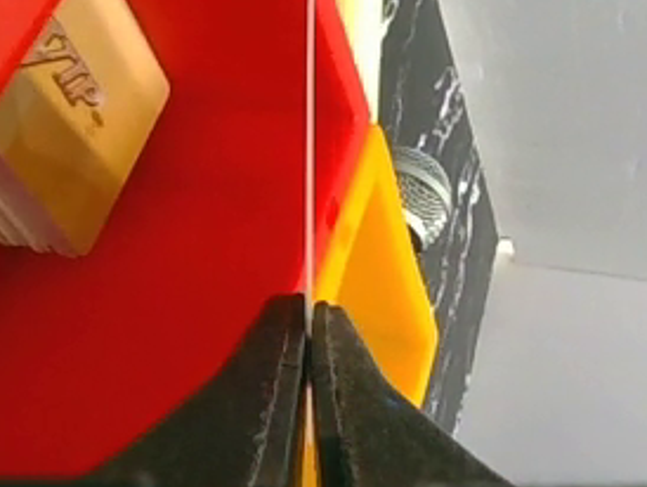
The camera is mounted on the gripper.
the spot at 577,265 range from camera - 33.8 inches
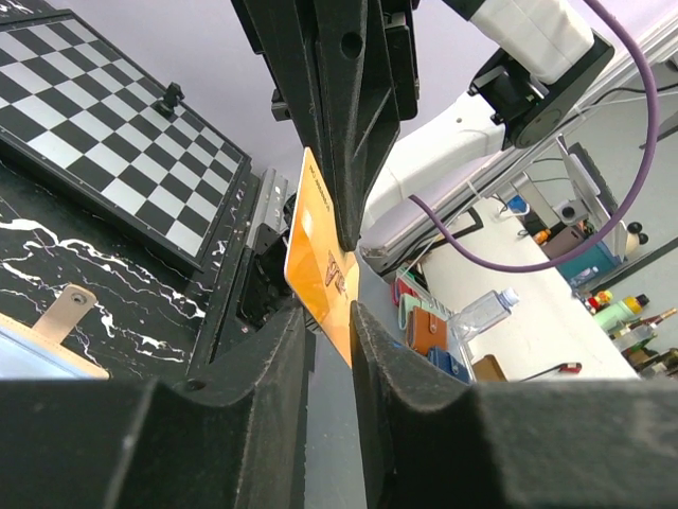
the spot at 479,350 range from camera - 104.1 inches
